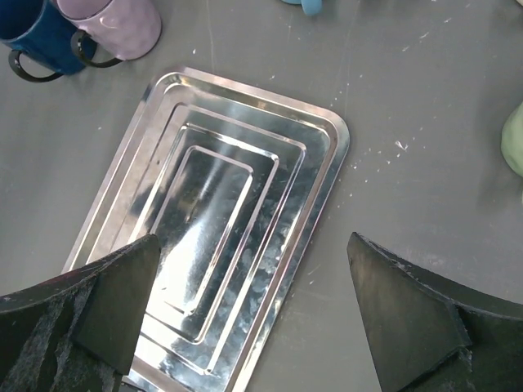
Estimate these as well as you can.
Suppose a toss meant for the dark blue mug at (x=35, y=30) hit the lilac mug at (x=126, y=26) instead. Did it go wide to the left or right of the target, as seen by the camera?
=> right
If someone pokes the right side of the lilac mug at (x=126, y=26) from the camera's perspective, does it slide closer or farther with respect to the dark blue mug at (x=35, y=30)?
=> closer
